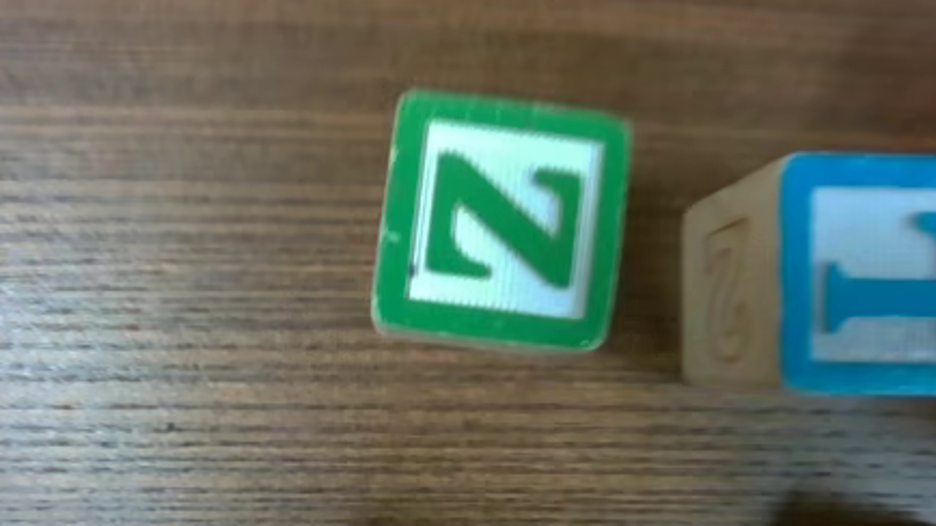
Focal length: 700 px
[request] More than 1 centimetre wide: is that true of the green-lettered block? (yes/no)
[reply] yes
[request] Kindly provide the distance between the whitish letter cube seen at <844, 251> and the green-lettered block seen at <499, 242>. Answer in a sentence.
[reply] I'd say 4.4 centimetres.
